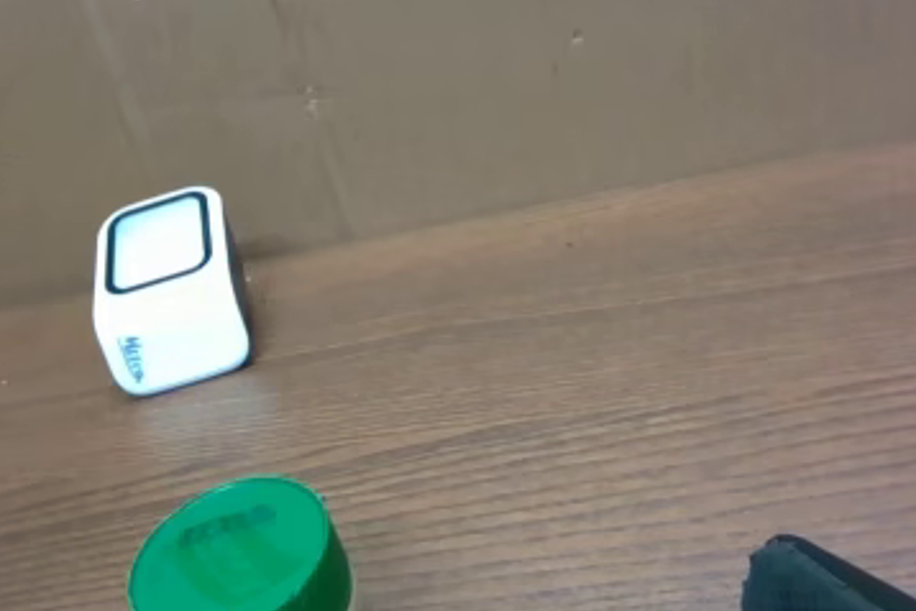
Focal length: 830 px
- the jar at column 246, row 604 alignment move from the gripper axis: 30 millimeters left, then 112 millimeters down.
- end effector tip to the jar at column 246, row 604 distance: 154 millimeters.
